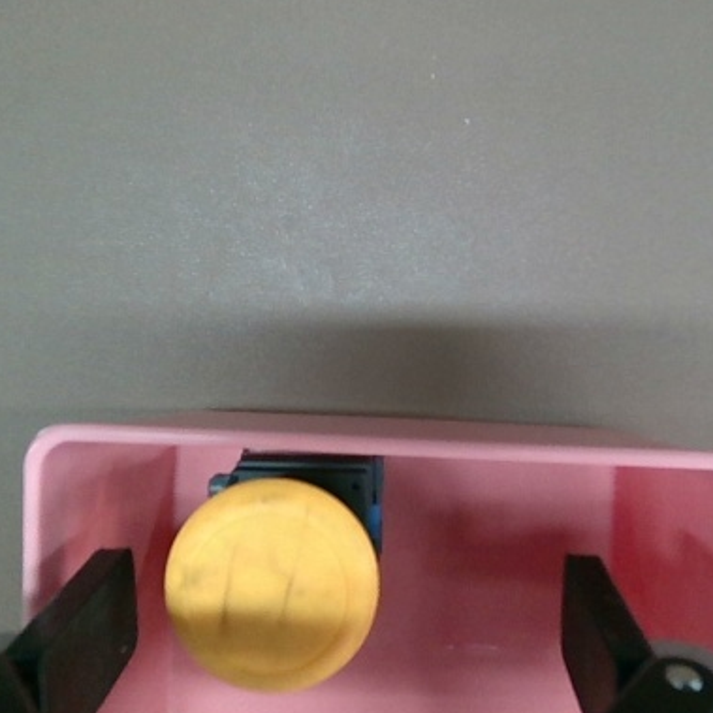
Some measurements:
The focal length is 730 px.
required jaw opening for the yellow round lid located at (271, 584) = 3.8 centimetres
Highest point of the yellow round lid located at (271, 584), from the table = 8.3 centimetres
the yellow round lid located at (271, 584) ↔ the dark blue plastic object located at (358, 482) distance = 2.5 centimetres
